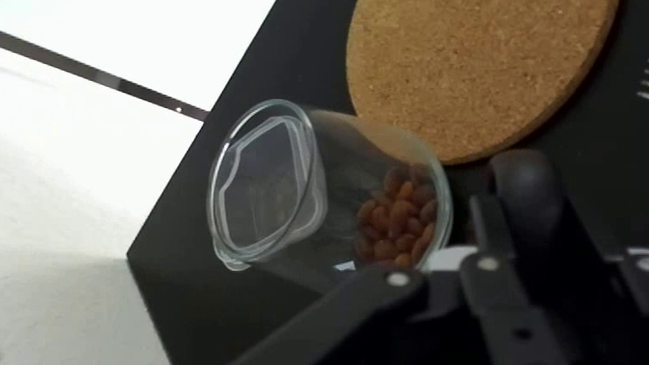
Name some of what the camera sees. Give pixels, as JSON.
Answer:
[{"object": "glass cup", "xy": [332, 179]}]

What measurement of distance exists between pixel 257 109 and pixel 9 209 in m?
0.362

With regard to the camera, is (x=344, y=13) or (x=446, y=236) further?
(x=344, y=13)

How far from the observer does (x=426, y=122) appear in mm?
355

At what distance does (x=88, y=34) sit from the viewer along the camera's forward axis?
0.899 meters

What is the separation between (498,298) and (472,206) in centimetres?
5.5

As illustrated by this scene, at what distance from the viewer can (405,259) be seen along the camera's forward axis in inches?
12.85

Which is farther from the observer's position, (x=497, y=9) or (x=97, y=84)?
(x=97, y=84)

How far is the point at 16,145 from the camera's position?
0.677 meters

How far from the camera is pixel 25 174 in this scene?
2.094 feet

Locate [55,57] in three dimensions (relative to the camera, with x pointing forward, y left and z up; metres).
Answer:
(0.899, 0.355, 0.169)

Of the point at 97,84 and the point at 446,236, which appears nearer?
the point at 446,236

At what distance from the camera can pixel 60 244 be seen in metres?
0.570

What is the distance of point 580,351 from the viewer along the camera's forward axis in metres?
0.135

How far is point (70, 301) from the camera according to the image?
512mm

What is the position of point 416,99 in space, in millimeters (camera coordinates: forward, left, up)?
(365, -55, 49)

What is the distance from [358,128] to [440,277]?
207 millimetres

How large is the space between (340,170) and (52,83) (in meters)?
0.663
